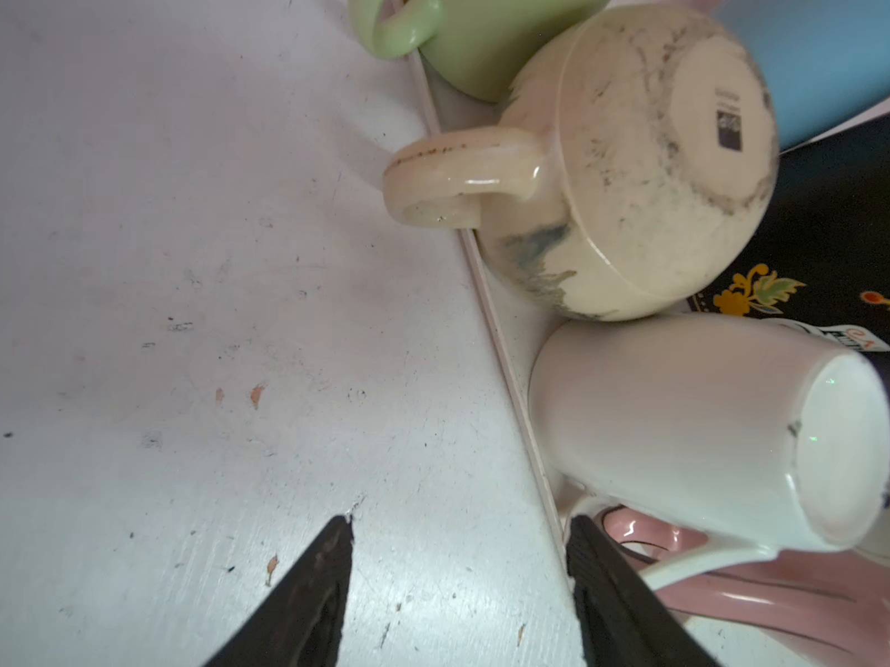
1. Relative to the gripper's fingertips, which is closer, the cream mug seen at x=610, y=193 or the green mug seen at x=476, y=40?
cream mug
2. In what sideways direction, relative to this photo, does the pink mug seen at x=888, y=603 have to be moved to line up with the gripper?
left
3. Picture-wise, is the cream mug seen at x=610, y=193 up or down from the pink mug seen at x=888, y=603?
up
